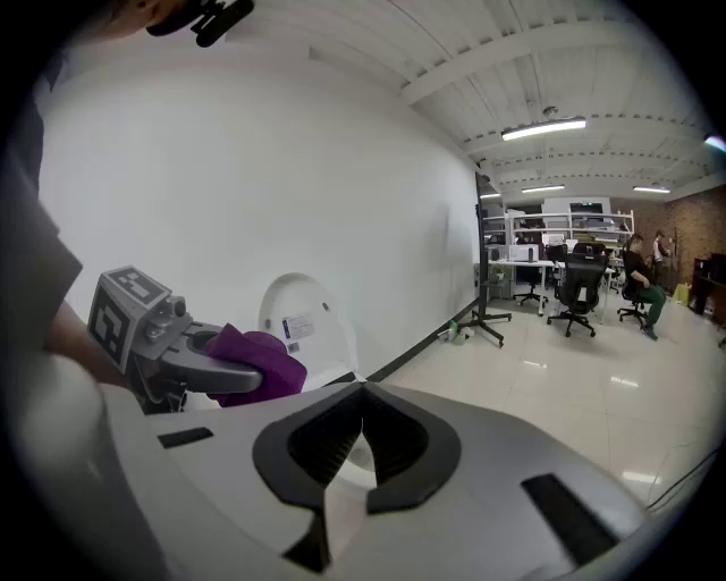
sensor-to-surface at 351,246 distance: 1.06m
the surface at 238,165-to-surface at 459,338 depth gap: 1.13m
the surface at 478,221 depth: 1.66m
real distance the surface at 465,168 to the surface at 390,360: 3.07m
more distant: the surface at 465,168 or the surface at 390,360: The surface at 465,168
